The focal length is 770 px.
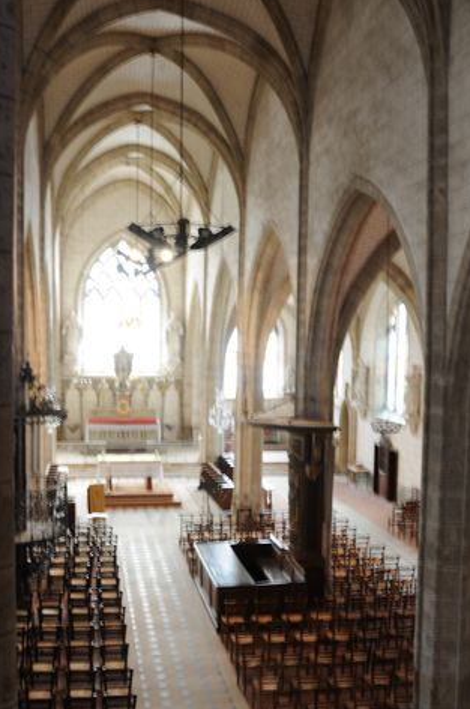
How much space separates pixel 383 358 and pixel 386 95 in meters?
19.1

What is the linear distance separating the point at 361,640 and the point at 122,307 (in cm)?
2957

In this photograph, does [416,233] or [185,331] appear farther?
[185,331]

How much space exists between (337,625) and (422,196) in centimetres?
837

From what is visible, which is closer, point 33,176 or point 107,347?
point 33,176

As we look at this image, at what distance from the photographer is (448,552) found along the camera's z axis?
11161 millimetres

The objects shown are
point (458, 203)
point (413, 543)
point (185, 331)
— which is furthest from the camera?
point (185, 331)

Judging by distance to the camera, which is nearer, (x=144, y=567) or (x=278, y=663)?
(x=278, y=663)

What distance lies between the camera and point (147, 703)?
1219 cm

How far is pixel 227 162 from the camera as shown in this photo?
78.8ft

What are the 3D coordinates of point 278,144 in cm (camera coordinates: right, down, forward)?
(113, -548, 2020)

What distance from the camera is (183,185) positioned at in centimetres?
3417

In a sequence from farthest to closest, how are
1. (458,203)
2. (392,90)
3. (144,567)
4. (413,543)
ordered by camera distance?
(413,543)
(144,567)
(392,90)
(458,203)

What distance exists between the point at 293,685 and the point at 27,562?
4.70 meters

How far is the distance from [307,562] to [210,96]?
13.8 metres

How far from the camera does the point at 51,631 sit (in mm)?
13930

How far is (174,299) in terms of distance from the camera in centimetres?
4088

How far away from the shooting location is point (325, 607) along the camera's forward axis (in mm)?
16717

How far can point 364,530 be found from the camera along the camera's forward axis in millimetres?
24859

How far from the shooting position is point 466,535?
11.2 metres

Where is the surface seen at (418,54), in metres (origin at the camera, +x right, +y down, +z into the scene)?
(2.84, -4.65, 12.07)

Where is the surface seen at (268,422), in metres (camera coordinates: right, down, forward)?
(0.73, 1.52, 17.19)

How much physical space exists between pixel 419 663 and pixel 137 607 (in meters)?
7.18
